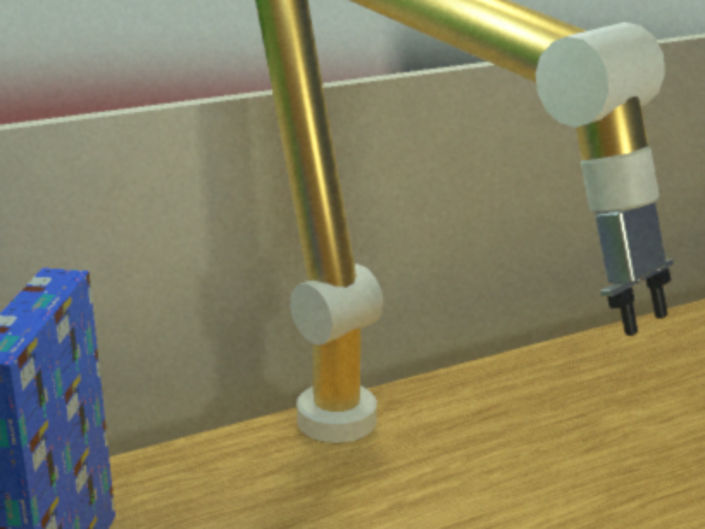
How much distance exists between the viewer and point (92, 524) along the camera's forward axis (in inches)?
46.27

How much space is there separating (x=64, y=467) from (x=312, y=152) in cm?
45.0

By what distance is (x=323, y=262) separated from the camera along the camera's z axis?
4.334ft

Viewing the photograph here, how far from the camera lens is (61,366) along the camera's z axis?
1066 millimetres

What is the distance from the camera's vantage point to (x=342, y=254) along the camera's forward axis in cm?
132.4

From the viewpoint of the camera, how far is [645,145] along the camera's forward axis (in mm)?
983

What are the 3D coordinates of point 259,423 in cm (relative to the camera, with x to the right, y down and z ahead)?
(-11.9, 20.3, 143.2)

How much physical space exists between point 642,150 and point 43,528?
64.4 centimetres

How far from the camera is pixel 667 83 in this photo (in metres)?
1.82

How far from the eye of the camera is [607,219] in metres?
0.99

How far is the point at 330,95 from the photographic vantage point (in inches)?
60.55

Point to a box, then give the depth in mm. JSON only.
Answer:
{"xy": [38, 447], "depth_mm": 1022}

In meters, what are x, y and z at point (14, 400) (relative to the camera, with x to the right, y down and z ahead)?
(-0.290, 0.117, 0.965)
